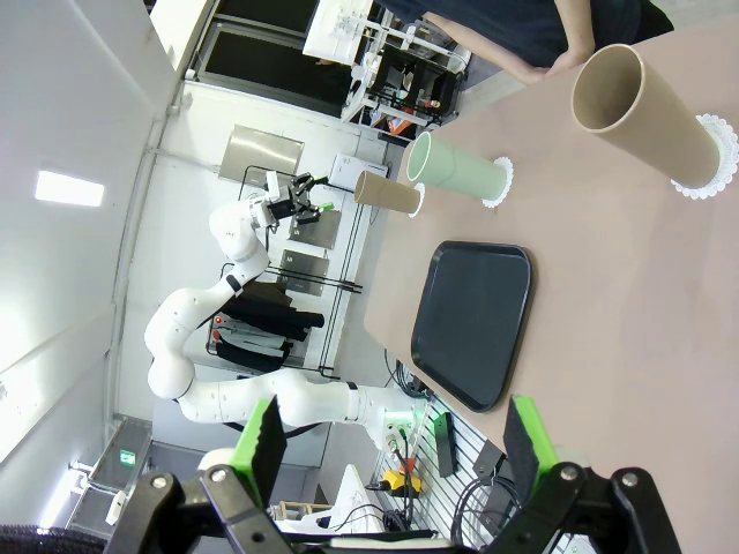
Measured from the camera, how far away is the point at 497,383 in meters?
0.59

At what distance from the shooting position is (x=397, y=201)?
1.04 metres

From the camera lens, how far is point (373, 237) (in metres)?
4.51

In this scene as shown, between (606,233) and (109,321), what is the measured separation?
14.614ft

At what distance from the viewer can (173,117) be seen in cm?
402.6

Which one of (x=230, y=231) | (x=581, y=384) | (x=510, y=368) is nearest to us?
(x=581, y=384)

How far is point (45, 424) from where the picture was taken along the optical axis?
100.53 inches

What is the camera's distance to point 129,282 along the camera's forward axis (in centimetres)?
418.7

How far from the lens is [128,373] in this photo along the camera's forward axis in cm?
429.9

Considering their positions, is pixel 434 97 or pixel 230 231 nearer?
pixel 230 231

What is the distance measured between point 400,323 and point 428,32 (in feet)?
10.84

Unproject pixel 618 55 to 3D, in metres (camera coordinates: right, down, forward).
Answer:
(0.217, -0.205, 0.274)

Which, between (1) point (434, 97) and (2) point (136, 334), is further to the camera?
(2) point (136, 334)

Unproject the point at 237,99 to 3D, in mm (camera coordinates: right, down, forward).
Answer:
(-1513, -2154, 4178)

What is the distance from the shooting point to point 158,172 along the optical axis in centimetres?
409.7

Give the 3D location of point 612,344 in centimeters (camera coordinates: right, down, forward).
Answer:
(27.2, 6.1, 40.8)

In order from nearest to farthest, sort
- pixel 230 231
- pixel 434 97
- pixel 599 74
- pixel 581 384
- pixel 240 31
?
pixel 599 74
pixel 581 384
pixel 230 231
pixel 434 97
pixel 240 31

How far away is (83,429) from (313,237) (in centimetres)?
330.9

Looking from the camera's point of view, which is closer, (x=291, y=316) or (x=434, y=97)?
(x=434, y=97)

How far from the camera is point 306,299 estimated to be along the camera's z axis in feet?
15.26

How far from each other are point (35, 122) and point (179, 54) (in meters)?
2.35

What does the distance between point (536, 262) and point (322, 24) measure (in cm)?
304.3

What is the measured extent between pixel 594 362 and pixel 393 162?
14.372 ft
